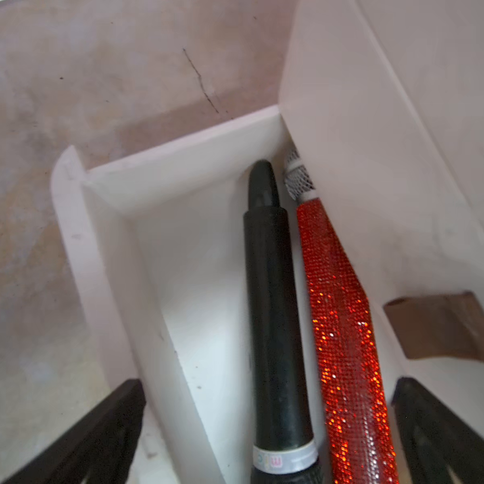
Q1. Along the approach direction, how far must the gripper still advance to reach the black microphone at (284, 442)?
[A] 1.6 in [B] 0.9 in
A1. [B] 0.9 in

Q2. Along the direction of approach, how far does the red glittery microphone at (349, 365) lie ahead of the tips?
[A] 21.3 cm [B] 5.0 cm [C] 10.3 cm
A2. [B] 5.0 cm

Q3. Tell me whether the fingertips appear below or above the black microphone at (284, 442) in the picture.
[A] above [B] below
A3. [A] above

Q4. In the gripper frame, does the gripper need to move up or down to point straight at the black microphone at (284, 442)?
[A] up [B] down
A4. [B] down

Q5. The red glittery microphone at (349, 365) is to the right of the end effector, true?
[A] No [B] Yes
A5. [B] Yes

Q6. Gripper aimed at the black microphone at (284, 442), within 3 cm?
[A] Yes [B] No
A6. [B] No

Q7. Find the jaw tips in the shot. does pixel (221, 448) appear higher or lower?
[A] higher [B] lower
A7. [B] lower

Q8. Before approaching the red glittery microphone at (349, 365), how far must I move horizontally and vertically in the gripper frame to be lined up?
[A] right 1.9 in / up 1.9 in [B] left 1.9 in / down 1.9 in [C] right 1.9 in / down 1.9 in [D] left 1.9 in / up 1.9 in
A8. [C] right 1.9 in / down 1.9 in

